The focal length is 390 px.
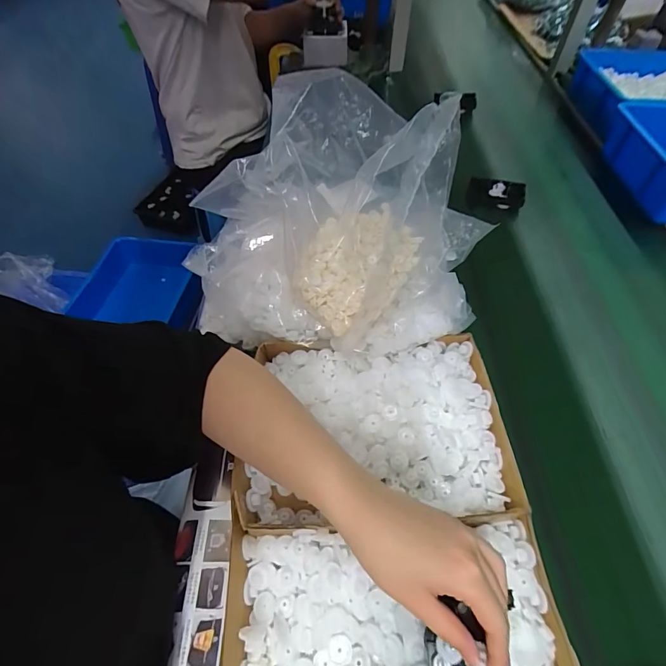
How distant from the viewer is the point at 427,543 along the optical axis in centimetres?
27.3

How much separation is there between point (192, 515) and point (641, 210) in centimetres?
80.7

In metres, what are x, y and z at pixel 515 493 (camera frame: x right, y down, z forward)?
(0.177, 0.156, 0.377)

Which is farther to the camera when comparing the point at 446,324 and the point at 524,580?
the point at 446,324

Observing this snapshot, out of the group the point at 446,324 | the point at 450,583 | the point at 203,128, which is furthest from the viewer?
the point at 203,128

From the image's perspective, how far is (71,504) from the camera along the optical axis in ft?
1.206

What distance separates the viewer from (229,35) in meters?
0.714

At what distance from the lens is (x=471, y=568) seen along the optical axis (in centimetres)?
25.6

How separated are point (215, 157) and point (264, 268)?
1.968 ft

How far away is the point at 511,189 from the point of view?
0.664 metres

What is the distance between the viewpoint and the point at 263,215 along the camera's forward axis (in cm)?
46.9

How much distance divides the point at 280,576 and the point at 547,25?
1.315 m

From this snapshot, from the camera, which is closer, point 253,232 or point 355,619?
point 355,619

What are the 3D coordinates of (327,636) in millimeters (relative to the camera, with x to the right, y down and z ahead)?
(-5, 259, 330)

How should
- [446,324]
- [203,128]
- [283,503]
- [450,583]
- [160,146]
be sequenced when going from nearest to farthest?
[450,583] < [283,503] < [446,324] < [203,128] < [160,146]

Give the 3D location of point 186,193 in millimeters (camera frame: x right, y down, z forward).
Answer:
(-571, -544, 1515)

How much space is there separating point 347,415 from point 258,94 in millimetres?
853

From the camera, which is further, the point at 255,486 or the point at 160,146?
the point at 160,146

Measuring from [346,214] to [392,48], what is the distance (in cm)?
70.1

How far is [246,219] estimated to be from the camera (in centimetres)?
47.9

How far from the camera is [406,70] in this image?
3.172ft

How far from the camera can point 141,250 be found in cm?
104.5

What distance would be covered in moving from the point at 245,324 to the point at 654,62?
3.219ft
